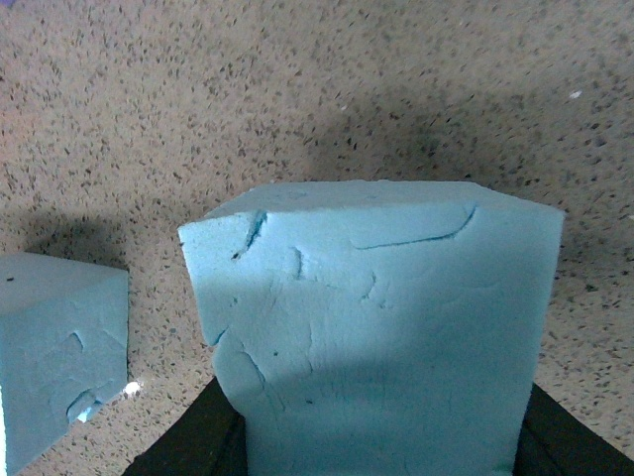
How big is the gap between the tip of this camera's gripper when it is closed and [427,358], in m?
0.041

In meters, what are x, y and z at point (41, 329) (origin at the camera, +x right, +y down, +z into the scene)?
(-0.096, 0.030, 0.135)

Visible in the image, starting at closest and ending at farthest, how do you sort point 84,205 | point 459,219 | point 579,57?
point 459,219, point 579,57, point 84,205

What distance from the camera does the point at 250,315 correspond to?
0.062m

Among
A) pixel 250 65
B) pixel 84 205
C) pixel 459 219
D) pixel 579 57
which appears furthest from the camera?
pixel 84 205

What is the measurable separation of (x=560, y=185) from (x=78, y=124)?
191 mm

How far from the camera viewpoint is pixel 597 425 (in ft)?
0.472

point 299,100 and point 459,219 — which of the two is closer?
point 459,219

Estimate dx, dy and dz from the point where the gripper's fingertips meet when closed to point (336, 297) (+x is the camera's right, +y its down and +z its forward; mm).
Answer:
(-5, -14, -40)

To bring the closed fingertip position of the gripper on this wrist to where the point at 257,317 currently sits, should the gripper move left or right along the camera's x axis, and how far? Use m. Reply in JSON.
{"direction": "left", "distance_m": 0.017}

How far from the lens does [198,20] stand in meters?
0.149

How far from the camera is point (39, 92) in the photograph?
171 millimetres

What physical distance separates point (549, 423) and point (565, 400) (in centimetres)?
9.8

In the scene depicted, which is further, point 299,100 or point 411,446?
point 299,100

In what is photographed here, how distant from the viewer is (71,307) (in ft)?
0.485

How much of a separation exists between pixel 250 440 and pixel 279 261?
34 millimetres

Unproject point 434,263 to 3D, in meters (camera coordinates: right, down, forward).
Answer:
(0.017, 0.003, 0.058)

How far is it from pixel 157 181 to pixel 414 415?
0.142 m

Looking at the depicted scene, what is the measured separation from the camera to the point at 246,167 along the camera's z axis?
15.5cm

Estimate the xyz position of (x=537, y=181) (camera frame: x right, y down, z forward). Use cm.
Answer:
(7.5, -2.1, 13.3)

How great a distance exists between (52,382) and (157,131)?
103 millimetres

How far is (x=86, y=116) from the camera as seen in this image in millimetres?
167

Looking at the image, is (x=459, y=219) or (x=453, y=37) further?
(x=453, y=37)

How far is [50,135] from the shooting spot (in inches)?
6.82

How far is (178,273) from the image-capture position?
6.71 inches

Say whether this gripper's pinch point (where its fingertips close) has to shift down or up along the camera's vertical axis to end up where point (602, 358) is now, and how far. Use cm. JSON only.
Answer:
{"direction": "down", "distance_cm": 1.9}
